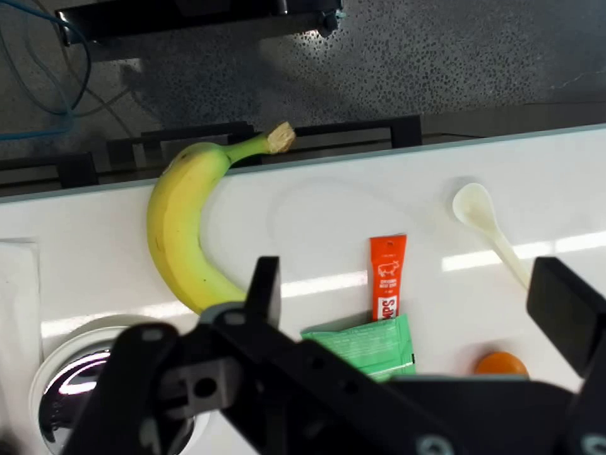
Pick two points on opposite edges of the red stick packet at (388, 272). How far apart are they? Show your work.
Actual size ≈ 7.7 cm
Edge pixels: (388, 236), (390, 317)
Apparent size = √((390 − 388)² + (317 − 236)²) = 81 px
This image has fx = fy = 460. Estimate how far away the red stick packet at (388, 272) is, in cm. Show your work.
Distance = focal length × actual size ÷ apparent size = 460 × 7.7 ÷ 81 = 43.7 cm
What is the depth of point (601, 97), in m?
1.364
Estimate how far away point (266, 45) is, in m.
1.176
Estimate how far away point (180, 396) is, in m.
0.112
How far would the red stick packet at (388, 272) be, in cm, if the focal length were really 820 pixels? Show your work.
Distance = focal length × actual size ÷ apparent size = 820 × 7.7 ÷ 81 = 78.0 cm
